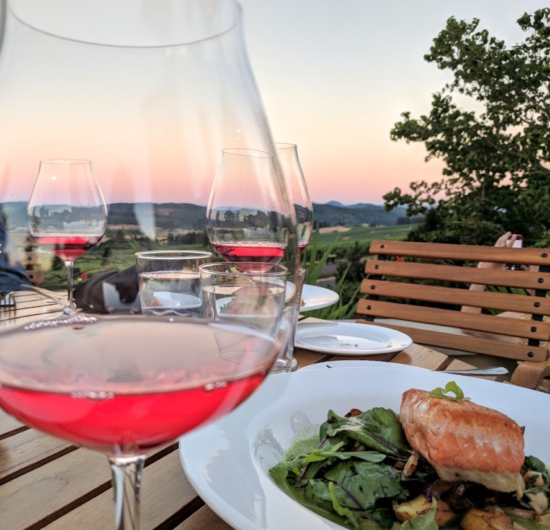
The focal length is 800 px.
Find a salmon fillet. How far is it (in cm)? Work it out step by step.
Position in the image: (464, 439)
Opposite edges: (401, 405), (523, 480)
Size in the image = sqrt((523 - 401)^2 + (480 - 405)^2) = 143 px
Physical size: about 9.2 cm
Distance = focal length * physical size / size in the image = 800 * 9.2 / 143 = 51.5 cm
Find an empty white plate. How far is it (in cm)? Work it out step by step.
Position in the image: (350, 338)
Opposite edges: (296, 336), (411, 342)
Size in the image = sqrt((411 - 296)^2 + (342 - 336)^2) = 115 px
Physical size: about 13.6 cm
Distance = focal length * physical size / size in the image = 800 * 13.6 / 115 = 94.6 cm
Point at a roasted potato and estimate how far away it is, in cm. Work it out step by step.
Position in the image: (422, 509)
Opposite edges: (393, 507), (454, 514)
Size in the image = sqrt((454 - 393)^2 + (514 - 507)^2) = 61 px
Physical size: about 3.8 cm
Distance = focal length * physical size / size in the image = 800 * 3.8 / 61 = 49.8 cm
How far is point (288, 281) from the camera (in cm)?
39.9
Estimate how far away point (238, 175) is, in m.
0.409
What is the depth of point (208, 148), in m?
0.383
